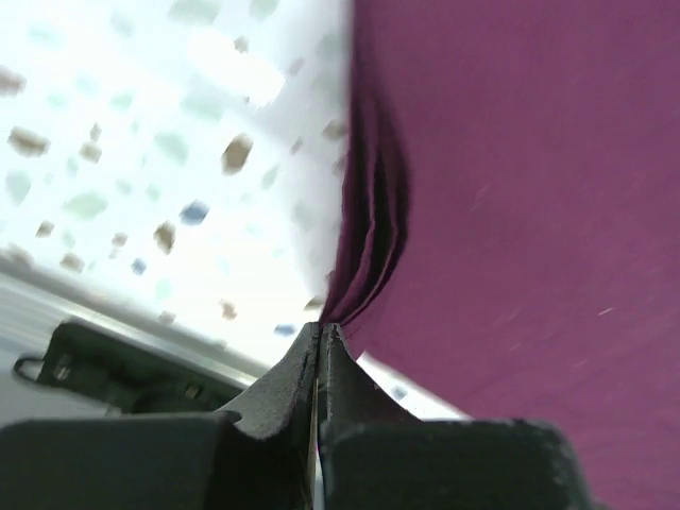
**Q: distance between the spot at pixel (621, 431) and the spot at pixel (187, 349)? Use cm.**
35.4 centimetres

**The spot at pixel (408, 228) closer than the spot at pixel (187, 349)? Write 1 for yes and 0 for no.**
1

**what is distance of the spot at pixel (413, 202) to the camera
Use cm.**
22.8 centimetres

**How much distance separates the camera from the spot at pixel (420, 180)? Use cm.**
22.1 centimetres

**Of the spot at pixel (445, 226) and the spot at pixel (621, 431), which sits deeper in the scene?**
The spot at pixel (621, 431)

